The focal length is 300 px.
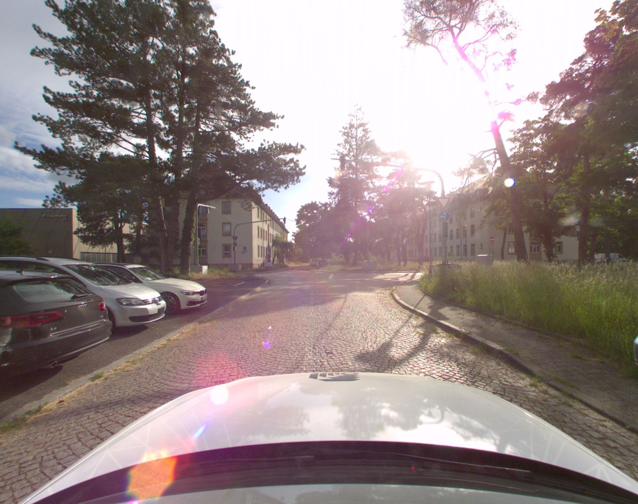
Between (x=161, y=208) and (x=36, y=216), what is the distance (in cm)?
4357

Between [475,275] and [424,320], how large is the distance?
2672mm

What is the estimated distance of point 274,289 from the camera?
16.5 metres

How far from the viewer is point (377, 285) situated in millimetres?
17714

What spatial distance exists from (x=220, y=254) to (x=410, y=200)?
3131 cm

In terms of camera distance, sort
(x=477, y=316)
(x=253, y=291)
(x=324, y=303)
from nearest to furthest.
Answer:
1. (x=477, y=316)
2. (x=324, y=303)
3. (x=253, y=291)

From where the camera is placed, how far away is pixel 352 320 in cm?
759

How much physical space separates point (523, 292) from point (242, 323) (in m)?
6.93

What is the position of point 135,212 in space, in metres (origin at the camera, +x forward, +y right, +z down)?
(16.15, -9.53, -2.00)

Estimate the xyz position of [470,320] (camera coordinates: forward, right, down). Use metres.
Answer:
(6.83, 3.52, 1.57)

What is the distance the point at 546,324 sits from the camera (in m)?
5.59

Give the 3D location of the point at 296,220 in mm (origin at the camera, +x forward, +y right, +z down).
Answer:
(59602, -4287, -6141)

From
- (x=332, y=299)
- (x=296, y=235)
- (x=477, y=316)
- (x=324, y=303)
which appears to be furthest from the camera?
(x=296, y=235)

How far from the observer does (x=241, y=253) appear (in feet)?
164

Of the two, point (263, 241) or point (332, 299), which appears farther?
point (263, 241)

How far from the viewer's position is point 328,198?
152 ft

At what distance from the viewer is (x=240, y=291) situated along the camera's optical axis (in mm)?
15189

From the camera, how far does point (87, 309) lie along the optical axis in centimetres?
449

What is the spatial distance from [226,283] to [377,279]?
11102 millimetres

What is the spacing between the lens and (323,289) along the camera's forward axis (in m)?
15.4

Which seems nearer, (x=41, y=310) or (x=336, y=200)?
(x=41, y=310)

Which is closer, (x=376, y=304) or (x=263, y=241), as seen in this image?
(x=376, y=304)

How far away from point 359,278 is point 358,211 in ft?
79.2
